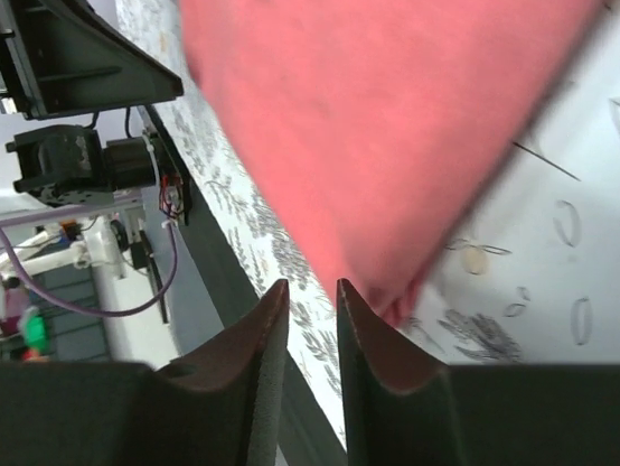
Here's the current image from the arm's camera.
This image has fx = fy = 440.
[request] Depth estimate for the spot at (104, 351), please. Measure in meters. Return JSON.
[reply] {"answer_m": 2.591}
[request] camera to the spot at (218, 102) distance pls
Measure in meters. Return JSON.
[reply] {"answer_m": 0.262}
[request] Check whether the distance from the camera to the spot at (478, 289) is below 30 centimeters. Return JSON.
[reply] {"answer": true}
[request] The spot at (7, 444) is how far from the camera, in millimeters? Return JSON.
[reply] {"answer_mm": 31}
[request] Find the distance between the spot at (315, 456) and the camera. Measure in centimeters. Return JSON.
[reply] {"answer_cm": 29.8}
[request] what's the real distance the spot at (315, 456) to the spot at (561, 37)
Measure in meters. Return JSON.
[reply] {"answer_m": 0.288}
